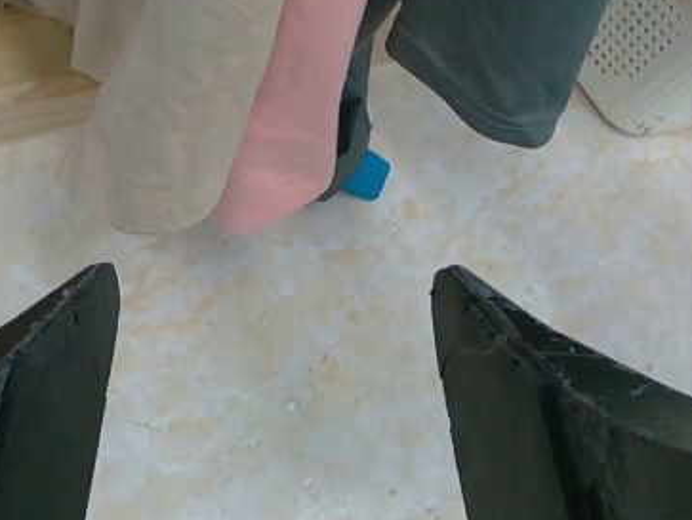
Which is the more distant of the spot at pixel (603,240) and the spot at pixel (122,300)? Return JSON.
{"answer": "spot at pixel (603,240)"}
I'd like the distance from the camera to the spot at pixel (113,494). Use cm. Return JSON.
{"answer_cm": 46.1}
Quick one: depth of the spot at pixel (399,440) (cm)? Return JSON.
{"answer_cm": 54.7}
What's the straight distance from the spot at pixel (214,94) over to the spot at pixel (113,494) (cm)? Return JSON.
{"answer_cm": 29.6}
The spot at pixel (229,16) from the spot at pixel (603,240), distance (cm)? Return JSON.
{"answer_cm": 52.6}
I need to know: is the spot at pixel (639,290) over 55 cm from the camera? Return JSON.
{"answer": true}
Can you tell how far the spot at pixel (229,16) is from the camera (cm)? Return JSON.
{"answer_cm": 24.9}
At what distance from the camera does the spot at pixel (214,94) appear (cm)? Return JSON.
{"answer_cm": 27.1}
